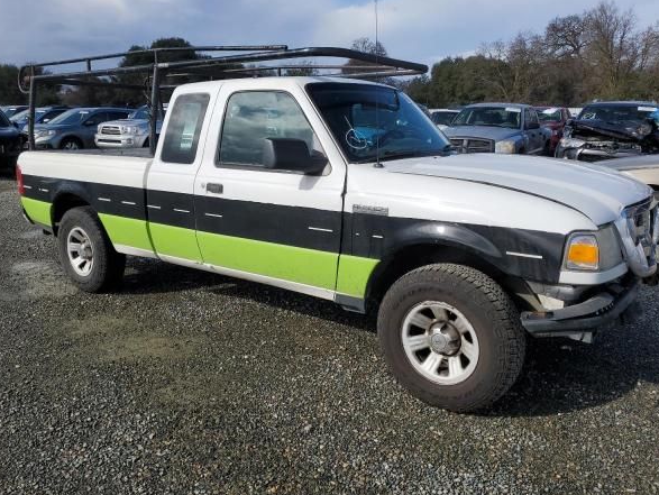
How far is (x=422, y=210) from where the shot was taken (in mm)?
3358

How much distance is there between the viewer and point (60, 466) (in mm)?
2950

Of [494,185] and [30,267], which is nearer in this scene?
[494,185]

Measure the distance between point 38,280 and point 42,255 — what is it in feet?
3.84

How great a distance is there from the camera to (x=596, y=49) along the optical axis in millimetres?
47702

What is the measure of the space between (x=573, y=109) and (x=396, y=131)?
124 feet

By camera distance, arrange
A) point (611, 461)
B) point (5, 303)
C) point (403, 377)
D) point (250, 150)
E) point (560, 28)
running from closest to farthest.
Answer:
point (611, 461) < point (403, 377) < point (250, 150) < point (5, 303) < point (560, 28)

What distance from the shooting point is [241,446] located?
311 cm

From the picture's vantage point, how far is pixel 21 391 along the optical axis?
3.74 meters

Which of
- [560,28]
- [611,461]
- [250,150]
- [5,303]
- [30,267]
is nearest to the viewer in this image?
[611,461]

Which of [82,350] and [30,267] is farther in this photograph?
[30,267]

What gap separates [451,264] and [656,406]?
1505 millimetres

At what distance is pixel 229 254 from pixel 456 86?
52.9 m

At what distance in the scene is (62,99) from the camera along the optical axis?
5037cm

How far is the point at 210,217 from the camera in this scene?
4373 mm

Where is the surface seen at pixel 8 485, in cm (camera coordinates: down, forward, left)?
(115, 281, 155)

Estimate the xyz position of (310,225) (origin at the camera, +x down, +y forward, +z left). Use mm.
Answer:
(-149, 3842, 126)

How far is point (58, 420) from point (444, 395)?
2.25 metres

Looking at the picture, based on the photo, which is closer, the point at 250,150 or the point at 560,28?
the point at 250,150

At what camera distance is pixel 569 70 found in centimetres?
5139

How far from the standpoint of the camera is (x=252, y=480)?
111 inches

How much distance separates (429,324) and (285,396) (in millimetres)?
1002

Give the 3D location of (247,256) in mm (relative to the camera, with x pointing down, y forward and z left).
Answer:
(66, 4260, 601)
